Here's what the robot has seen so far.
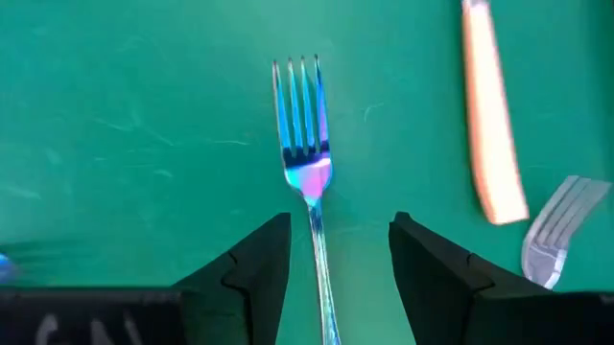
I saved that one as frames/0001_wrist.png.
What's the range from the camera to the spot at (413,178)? 165 mm
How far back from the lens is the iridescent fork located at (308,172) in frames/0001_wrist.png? 159 mm
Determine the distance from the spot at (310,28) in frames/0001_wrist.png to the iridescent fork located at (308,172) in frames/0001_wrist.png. 72 mm
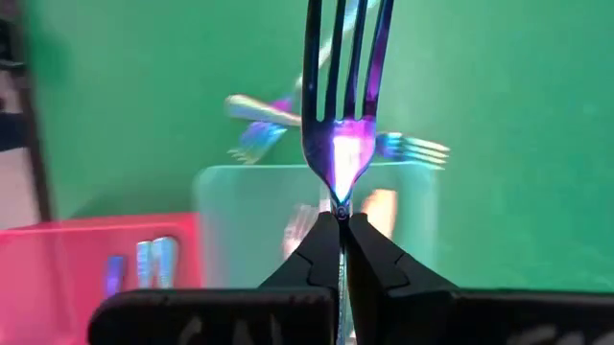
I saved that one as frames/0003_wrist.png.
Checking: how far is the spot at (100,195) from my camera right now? 313 mm
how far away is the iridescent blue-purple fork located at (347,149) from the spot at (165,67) 259 mm
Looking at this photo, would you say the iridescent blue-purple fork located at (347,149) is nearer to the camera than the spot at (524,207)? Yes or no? Yes
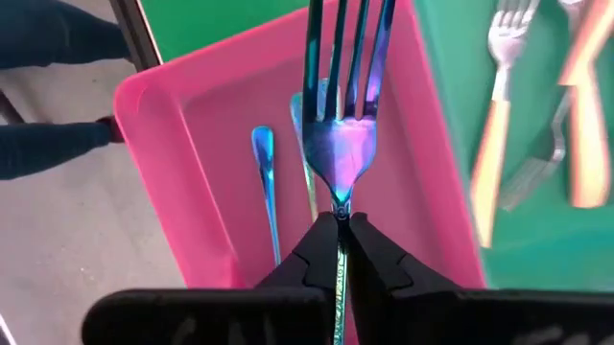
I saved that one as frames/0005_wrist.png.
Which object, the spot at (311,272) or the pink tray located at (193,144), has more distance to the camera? The pink tray located at (193,144)
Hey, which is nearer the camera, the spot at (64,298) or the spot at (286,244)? The spot at (286,244)
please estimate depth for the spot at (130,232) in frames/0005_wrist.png 1142 mm
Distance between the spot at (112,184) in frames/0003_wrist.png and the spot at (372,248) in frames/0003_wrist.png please 317 mm
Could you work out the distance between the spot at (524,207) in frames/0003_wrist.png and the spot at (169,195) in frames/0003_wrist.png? 344 mm
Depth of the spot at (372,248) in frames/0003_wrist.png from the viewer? 77 mm
